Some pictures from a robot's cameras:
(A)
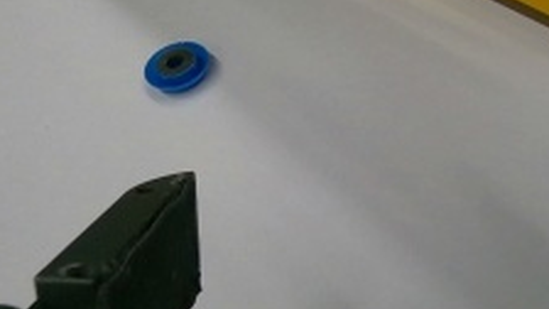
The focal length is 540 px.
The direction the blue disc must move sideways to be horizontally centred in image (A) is right.
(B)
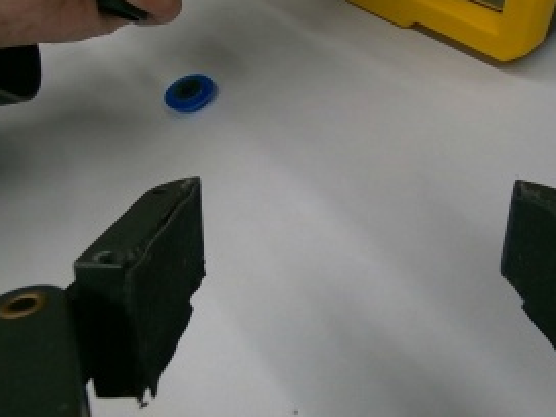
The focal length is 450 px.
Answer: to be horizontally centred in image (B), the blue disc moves right.
